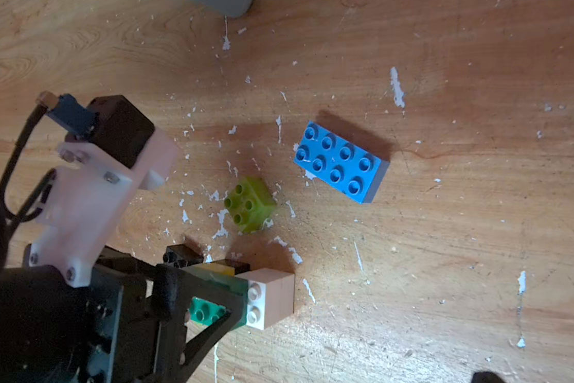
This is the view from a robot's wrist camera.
[INFO] the blue brick distance to camera: 24.1 centimetres.
[INFO] the blue brick estimated length: 6.6 centimetres.
